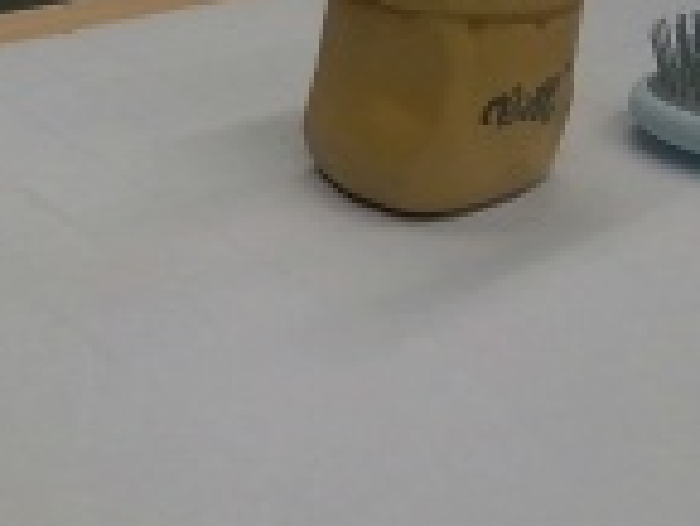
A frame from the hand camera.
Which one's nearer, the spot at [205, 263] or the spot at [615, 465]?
the spot at [615, 465]
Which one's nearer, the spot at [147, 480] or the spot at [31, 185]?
the spot at [147, 480]
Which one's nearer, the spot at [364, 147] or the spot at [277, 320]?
the spot at [277, 320]
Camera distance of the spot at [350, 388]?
24.2 cm
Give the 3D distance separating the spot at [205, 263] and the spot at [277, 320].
3.5 cm
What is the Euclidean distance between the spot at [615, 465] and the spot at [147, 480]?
10.0 cm
